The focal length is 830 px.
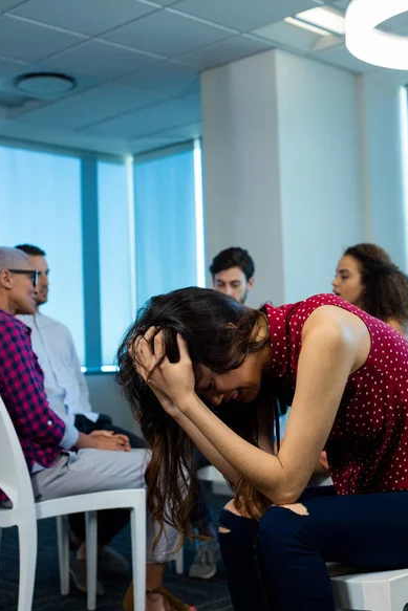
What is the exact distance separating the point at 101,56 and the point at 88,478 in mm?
3336

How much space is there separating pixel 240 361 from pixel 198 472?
175 centimetres

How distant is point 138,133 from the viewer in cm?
715

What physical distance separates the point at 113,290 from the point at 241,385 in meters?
6.26

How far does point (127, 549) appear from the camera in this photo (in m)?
3.93

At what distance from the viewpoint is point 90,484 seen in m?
2.66

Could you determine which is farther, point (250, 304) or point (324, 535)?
point (250, 304)

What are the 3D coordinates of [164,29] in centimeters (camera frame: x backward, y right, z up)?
(-480, -23, 159)

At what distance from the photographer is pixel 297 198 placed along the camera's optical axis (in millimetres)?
5276

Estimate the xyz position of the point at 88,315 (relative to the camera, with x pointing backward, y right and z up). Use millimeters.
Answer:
(-7562, -1047, -95)

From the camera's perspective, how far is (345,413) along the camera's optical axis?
1.58m

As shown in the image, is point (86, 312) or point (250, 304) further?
point (86, 312)

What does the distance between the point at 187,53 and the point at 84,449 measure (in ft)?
10.5

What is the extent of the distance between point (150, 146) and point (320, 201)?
103 inches

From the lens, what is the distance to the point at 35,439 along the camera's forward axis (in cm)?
262

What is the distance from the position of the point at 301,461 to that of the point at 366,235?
4.46 meters

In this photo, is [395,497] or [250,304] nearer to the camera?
[395,497]

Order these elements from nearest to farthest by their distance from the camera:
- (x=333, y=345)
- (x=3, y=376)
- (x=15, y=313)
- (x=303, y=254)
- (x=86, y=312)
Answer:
1. (x=333, y=345)
2. (x=3, y=376)
3. (x=15, y=313)
4. (x=303, y=254)
5. (x=86, y=312)

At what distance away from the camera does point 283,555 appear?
1.44m

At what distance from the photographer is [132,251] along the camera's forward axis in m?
7.92

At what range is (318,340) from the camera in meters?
1.47

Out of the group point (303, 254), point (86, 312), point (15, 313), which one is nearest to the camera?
point (15, 313)

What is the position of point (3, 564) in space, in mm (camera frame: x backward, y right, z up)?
(-3637, -875, -1131)
